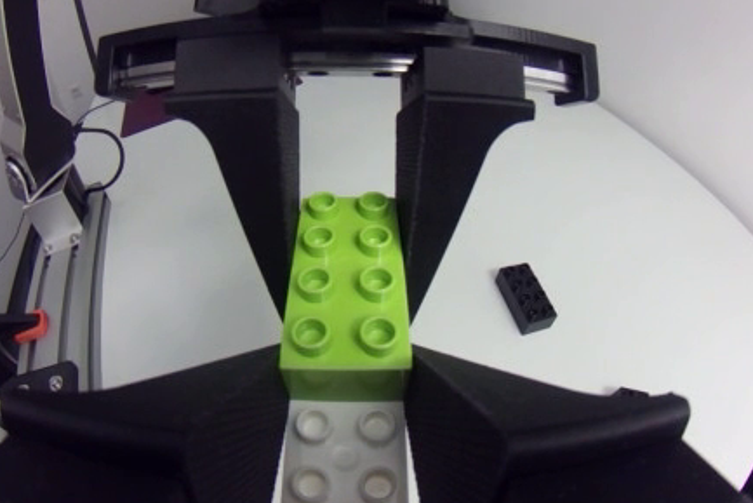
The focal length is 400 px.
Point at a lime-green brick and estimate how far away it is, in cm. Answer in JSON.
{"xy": [345, 362], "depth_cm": 9.3}
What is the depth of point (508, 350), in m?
0.304
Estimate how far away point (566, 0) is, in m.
0.606
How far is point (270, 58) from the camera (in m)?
0.091
